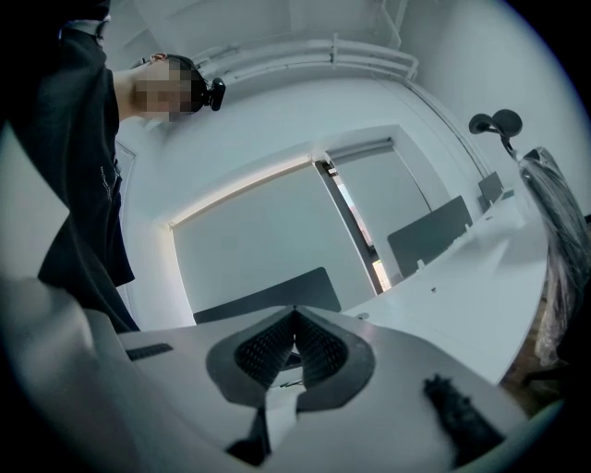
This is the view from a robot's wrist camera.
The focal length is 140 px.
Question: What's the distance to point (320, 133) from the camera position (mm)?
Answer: 848 mm

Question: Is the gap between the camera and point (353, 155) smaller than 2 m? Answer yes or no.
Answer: yes

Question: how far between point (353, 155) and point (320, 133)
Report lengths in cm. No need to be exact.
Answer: 36 cm

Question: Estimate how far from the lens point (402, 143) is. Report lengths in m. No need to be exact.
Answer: 0.96 m

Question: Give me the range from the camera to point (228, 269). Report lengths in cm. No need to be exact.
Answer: 82 cm

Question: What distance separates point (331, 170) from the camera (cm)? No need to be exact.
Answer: 109 cm

